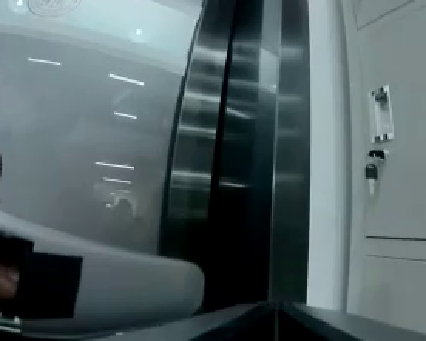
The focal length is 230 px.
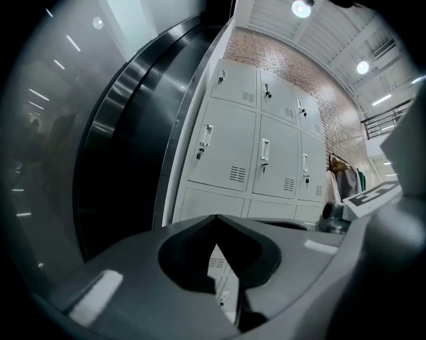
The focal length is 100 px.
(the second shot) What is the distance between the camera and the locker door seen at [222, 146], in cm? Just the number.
44.0
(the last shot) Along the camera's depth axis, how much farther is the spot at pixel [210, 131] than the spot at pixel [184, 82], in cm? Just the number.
16.6
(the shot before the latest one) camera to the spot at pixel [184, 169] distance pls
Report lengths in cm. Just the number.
48.8
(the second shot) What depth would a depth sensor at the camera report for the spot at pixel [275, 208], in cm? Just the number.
42.2
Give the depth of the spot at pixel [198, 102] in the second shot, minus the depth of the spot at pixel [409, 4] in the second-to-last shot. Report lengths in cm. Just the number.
16.3
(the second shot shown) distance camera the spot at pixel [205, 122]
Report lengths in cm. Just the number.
44.7
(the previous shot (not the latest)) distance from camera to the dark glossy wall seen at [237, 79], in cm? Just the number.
50.4
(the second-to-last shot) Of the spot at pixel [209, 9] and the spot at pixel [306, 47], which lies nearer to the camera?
spot at pixel [306, 47]
